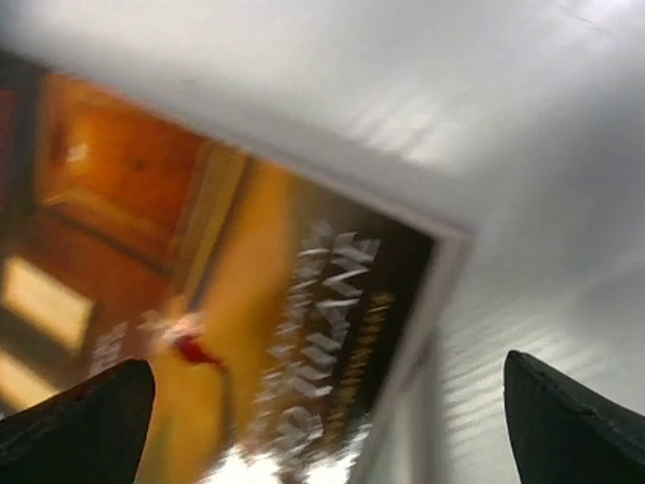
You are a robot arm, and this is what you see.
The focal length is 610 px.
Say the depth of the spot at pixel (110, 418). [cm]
12.1
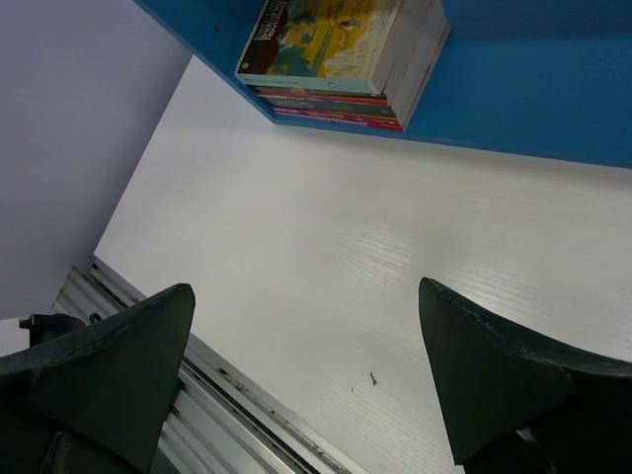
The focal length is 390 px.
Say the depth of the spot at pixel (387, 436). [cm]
32.6
